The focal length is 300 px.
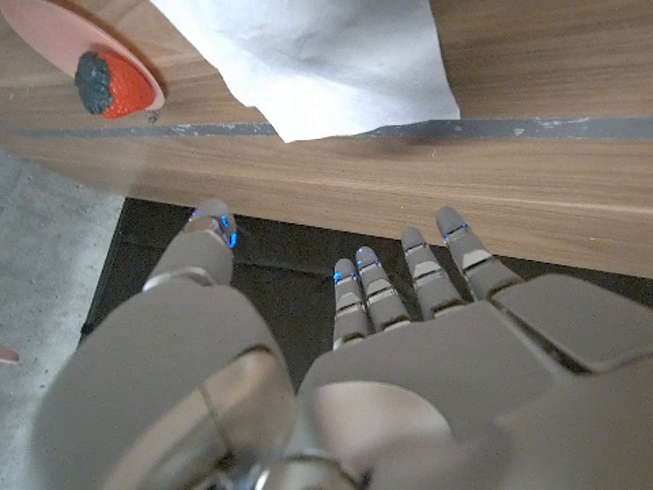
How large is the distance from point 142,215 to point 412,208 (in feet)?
2.131

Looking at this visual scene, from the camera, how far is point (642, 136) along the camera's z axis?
0.147 meters

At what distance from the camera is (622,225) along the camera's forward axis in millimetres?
216

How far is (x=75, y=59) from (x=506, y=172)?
33.7cm

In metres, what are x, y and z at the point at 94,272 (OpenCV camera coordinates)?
(-0.589, 0.067, 0.827)

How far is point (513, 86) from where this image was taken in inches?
5.91

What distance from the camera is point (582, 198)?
0.674 ft

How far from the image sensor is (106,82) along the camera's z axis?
226mm

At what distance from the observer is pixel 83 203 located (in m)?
0.807

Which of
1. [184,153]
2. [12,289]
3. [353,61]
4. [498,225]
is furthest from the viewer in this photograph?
[12,289]

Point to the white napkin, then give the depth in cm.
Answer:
[317,61], 17.3 cm

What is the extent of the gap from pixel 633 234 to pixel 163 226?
2.498 feet

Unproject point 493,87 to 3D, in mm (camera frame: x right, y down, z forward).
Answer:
(89, -76, 155)

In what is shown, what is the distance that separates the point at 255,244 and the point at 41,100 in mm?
321

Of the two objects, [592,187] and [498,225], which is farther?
[498,225]

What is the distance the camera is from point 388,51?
0.152 metres

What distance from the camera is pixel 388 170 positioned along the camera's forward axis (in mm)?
269
